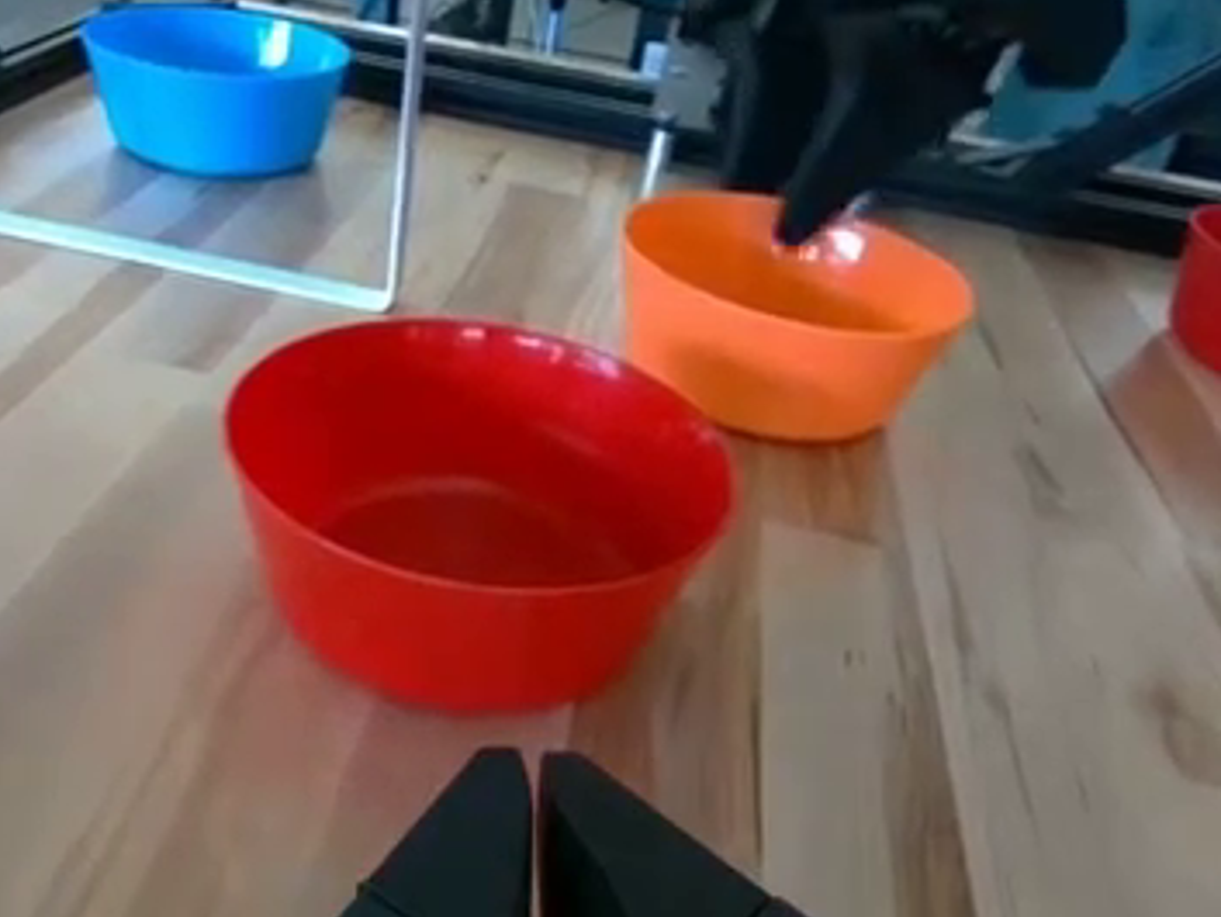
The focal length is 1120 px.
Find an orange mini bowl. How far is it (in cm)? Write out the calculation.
Position in the image: (797, 340)
Edge pixels: (625, 281), (933, 360)
Size in the image = sqrt((933 - 625)**2 + (360 - 281)**2) = 318 px
True size ~ 10.4 cm
Distance from the camera = focal length * true size / size in the image = 1120 * 10.4 / 318 = 36.6 cm
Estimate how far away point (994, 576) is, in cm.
33.4
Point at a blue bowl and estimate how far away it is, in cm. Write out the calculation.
Position in the image: (181, 105)
Edge pixels: (98, 89), (337, 89)
Size in the image = 337 - 98 = 239 px
True size ~ 10.7 cm
Distance from the camera = focal length * true size / size in the image = 1120 * 10.7 / 239 = 50.1 cm
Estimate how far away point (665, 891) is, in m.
0.07
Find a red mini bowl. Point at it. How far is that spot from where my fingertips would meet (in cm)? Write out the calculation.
Where the fingertips would meet: at (552, 813), depth ~ 11.0 cm
Red mini bowl: at (482, 472), depth ~ 32.2 cm
Ahead = object depth - fingertip depth = 32.2 - 11.0 = 21.2 cm
Right of the fingertips ~ 0.0 cm
Down from the fingertips ~ -6.1 cm
Distance = sqrt(ahead**2 + right**2 + down**2) = sqrt(21.2**2 + 0.0**2 + (-6.1)**2) = 22.1 cm
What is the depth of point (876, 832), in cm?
25.1
